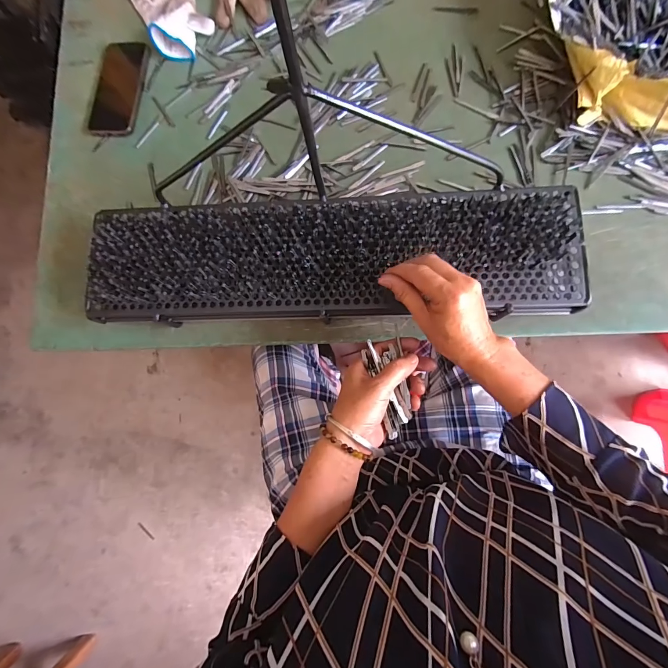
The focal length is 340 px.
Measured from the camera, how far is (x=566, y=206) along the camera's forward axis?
1.260ft

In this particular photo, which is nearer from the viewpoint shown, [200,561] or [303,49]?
[303,49]

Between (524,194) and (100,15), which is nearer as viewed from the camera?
(524,194)

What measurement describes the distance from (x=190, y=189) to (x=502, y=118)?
0.473 m

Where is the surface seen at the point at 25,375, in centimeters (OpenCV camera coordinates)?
(-105.7, 14.4, 116.9)

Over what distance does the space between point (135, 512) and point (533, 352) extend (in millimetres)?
1370

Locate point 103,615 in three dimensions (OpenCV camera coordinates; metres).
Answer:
(-0.747, 0.910, 1.104)

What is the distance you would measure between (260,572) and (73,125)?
2.338ft

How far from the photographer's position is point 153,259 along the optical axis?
422 mm

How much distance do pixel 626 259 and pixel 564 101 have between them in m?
0.238

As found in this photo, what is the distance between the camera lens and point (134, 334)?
1.631 feet

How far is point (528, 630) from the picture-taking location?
0.631 feet

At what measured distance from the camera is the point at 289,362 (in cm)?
56.3

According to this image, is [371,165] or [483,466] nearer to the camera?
[483,466]

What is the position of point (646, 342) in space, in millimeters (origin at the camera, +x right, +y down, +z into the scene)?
(915, 26, 998)

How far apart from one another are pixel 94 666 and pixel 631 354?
6.179ft

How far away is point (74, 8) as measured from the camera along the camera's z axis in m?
0.602

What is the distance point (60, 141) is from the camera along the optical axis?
0.561 meters

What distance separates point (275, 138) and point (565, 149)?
16.29 inches

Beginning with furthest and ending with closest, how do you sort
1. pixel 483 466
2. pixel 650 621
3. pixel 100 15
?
pixel 100 15
pixel 483 466
pixel 650 621

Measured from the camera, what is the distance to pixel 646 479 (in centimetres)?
27.7

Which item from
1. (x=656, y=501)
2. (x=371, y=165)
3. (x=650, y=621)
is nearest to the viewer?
(x=650, y=621)

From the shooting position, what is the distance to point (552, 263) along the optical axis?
0.384 metres
